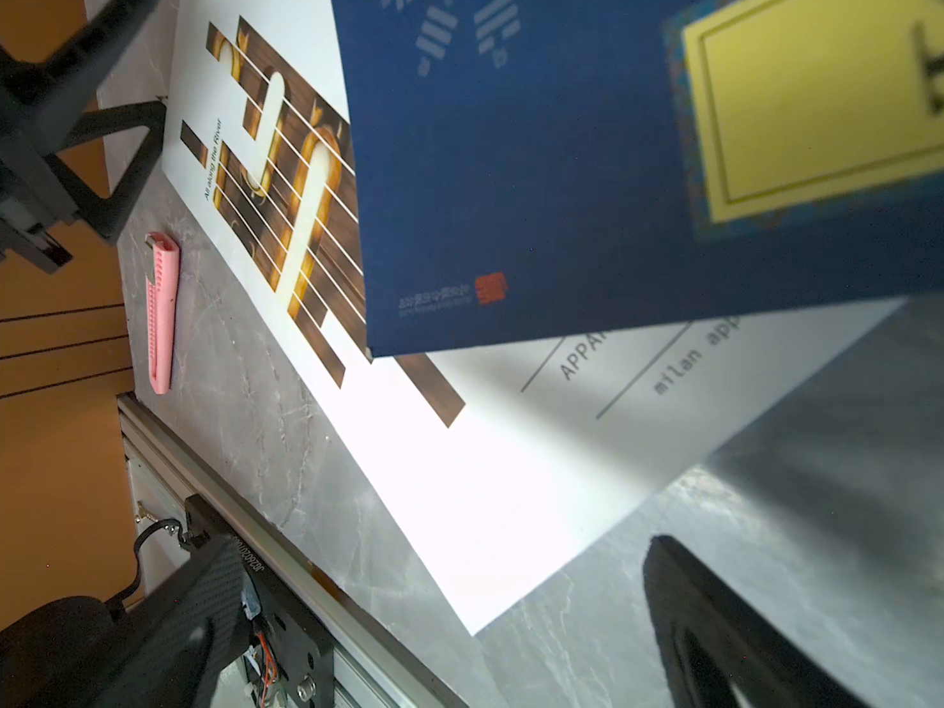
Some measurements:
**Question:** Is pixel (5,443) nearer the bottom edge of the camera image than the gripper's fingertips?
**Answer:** No.

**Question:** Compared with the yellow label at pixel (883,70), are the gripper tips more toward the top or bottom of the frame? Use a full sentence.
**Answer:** The gripper tips are closer to the bottom edge than the yellow label at pixel (883,70).

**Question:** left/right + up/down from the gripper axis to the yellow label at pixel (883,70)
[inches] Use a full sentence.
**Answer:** In the gripper's own frame, pointing the fingers straight at the yellow label at pixel (883,70) calls for a shift of 3 inches right and 4 inches up.

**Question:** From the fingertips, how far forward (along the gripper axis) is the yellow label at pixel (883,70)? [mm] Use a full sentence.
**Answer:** Only counting the approach direction, the yellow label at pixel (883,70) is forward of the fingertip plane by 25 millimetres.

